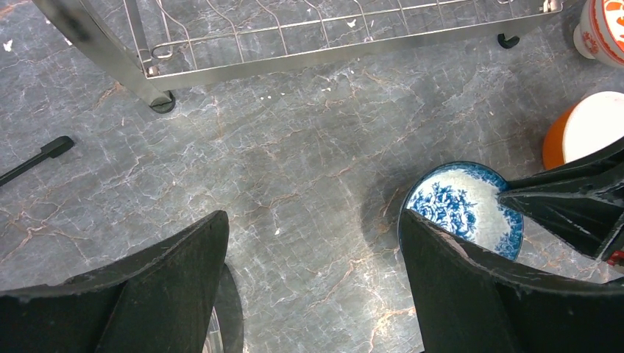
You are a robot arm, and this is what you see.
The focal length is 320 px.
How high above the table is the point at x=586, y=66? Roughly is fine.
roughly 0 cm
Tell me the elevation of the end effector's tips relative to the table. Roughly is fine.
roughly 16 cm
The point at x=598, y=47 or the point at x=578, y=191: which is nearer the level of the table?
the point at x=598, y=47
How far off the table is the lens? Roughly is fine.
roughly 31 cm
